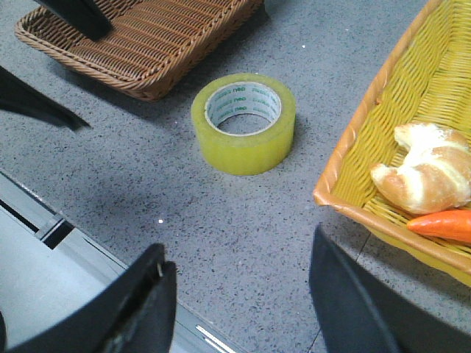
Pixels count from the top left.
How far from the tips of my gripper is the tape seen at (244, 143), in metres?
0.246 metres.

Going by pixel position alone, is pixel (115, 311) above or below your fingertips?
Below.

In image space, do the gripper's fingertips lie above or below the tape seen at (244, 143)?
Below.

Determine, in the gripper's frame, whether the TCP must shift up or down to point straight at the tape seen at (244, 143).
Down.

